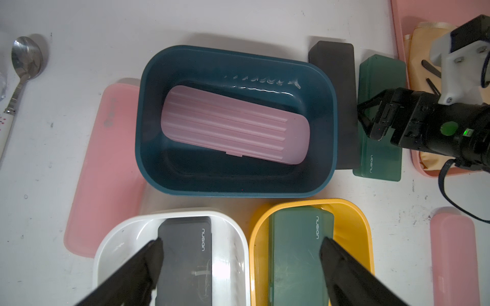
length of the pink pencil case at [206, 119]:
21.7 centimetres
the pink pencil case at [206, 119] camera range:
24.0 centimetres
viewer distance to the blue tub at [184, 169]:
25.5 centimetres
